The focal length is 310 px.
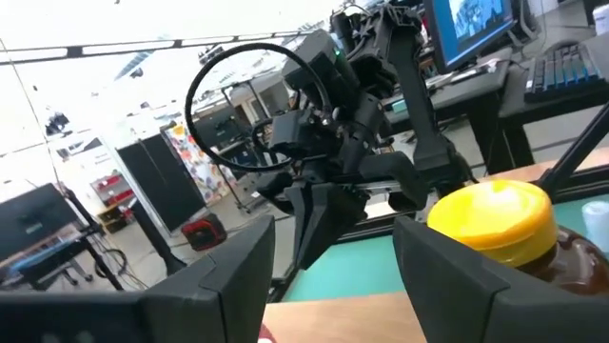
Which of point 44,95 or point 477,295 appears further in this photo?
point 44,95

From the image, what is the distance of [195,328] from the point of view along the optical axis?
0.158ft

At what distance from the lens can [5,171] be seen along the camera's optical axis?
3.48 meters

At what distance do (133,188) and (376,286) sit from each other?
15.723ft

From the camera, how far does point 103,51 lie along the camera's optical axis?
111.82 inches

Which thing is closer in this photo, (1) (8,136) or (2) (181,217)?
(1) (8,136)

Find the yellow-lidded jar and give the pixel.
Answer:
[495,224]

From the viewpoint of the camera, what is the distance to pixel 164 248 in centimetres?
366.4

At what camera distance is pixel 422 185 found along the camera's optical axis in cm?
26.7

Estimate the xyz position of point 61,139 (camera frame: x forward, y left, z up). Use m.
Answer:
(4.027, 3.248, 0.460)

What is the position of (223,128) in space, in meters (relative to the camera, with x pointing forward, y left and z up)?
(4.259, 1.162, 0.638)

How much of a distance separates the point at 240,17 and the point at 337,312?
4.80 m

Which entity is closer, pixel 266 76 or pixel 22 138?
pixel 22 138

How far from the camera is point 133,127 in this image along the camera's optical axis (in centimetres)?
456.6

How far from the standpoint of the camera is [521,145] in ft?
3.73

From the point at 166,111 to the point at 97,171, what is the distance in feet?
4.35

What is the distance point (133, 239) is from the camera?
14.791ft

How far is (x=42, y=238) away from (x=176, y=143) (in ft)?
8.45
